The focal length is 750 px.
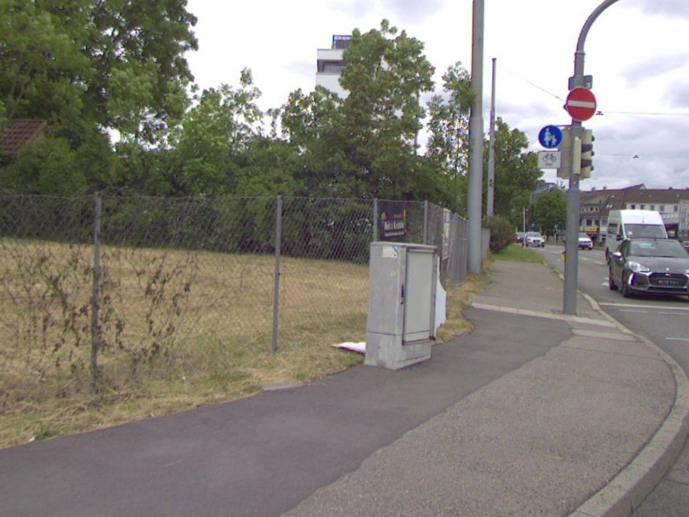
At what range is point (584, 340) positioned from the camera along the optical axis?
941 cm

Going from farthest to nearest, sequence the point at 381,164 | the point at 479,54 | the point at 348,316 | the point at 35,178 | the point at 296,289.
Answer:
the point at 35,178, the point at 479,54, the point at 381,164, the point at 296,289, the point at 348,316

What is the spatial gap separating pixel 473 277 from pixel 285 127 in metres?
7.10

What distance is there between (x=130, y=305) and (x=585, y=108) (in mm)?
8774

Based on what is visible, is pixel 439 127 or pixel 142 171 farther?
pixel 142 171

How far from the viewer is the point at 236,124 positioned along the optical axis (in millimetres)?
22235

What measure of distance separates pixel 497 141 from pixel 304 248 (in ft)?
111

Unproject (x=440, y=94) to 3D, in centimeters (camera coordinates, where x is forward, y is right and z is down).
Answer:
(2032, 254, -425)

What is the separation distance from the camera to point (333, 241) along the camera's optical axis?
65.8ft

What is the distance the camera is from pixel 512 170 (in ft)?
168

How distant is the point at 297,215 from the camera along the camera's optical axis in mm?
19756

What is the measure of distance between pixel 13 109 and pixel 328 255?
39.4 feet

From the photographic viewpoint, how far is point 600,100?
13.8m

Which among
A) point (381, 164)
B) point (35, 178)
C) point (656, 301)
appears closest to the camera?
point (656, 301)

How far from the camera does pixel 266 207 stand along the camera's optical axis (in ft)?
63.8

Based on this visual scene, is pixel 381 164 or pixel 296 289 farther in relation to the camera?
pixel 381 164

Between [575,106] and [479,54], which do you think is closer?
[575,106]

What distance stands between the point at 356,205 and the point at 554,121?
22.4 feet

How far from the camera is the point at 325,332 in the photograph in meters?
8.44

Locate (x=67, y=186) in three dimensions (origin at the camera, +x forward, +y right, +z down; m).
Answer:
(20.74, -7.94, -1.96)

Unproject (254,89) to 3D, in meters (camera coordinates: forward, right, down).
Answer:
(22.64, -2.77, -4.98)

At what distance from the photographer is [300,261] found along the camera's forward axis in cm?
1792

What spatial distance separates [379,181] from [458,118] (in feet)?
10.1
